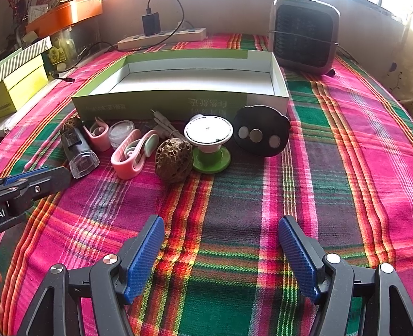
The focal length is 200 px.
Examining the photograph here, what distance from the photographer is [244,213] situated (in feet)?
0.424

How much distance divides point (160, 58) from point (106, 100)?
0.145 meters

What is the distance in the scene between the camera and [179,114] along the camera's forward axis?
19.0 centimetres

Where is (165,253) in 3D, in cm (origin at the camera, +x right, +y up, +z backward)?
(-2.6, -5.2, -11.4)

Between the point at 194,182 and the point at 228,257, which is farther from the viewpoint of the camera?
the point at 194,182

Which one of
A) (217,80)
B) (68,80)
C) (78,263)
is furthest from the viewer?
(68,80)

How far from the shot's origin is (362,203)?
4.80 inches

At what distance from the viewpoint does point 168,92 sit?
173 millimetres

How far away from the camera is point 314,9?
202 mm

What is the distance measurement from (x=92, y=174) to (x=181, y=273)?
11.8 cm

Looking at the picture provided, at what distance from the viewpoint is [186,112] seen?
18.8 centimetres

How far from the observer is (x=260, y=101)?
164 millimetres

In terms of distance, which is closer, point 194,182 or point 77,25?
point 194,182

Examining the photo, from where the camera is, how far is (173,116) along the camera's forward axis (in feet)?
0.635

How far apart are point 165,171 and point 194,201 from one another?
2.8cm

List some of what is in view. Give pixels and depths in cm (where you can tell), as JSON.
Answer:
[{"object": "clear cap", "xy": [84, 164]}, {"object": "open green box", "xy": [188, 78], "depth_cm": 27.0}, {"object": "black disc", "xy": [261, 135], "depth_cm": 14.9}, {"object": "grey heater", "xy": [304, 35], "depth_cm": 23.9}, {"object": "power strip", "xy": [163, 37], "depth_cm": 44.7}, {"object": "white-topped green stand", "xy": [209, 143], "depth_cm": 13.0}]

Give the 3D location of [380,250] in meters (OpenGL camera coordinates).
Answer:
(0.121, -0.059, -0.092)

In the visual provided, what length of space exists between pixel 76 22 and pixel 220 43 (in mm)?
440
